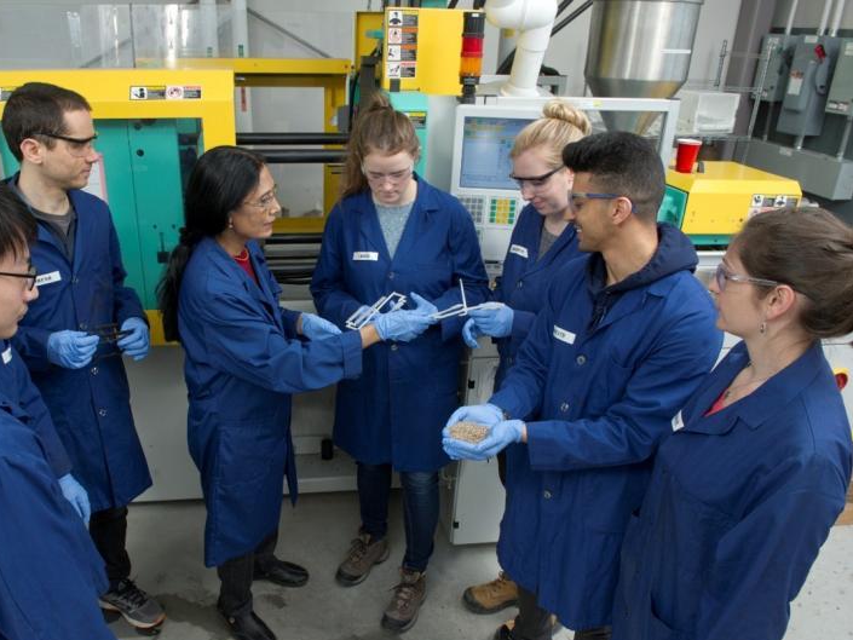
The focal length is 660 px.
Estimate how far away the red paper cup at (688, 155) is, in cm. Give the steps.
Edge pixels: (688, 138), (688, 173)
Physical span ≈ 11.7 cm
Span in pixels = 173 - 138 = 35 px
Distance = focal length × physical span / span in pixels = 660 × 11.7 / 35 = 220.6 cm
